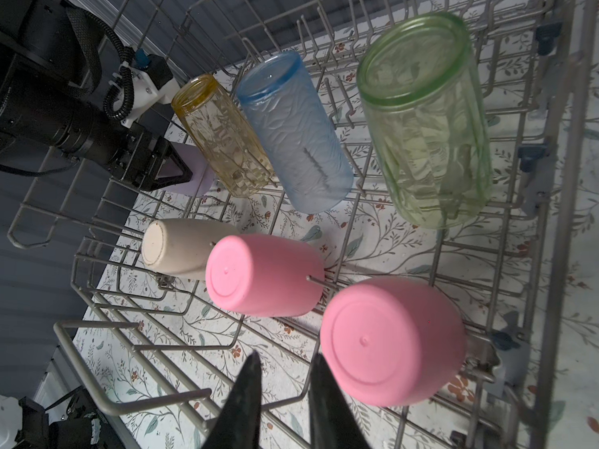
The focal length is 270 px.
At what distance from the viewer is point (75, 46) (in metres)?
0.23

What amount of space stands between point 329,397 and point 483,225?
0.839ft

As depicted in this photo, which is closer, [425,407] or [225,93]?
[425,407]

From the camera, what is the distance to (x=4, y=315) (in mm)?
565

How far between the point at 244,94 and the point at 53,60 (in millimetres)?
172

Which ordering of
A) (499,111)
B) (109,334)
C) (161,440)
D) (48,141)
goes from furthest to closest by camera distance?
(109,334)
(161,440)
(499,111)
(48,141)

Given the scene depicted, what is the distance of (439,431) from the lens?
233 mm

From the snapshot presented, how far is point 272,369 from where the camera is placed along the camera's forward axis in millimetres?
329

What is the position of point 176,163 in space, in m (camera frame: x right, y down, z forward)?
(-0.163, -0.076, 0.346)

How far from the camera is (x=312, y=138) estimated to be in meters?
0.24

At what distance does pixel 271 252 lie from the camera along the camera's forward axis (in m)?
0.23

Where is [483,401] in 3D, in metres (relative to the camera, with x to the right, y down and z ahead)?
(0.145, 0.131, 0.224)

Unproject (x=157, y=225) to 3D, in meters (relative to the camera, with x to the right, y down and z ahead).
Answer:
(-0.156, 0.000, 0.288)

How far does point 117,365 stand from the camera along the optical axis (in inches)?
19.36

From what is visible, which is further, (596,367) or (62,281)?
(62,281)

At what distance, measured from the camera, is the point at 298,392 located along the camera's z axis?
305 mm

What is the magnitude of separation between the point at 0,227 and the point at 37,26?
552 millimetres

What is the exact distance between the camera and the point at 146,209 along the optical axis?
0.63 m

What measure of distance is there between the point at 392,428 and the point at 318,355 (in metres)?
0.22

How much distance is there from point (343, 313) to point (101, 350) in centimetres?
60.1

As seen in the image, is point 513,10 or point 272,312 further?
point 513,10

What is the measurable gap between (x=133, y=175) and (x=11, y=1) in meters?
0.16

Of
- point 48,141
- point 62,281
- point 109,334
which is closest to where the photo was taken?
point 48,141
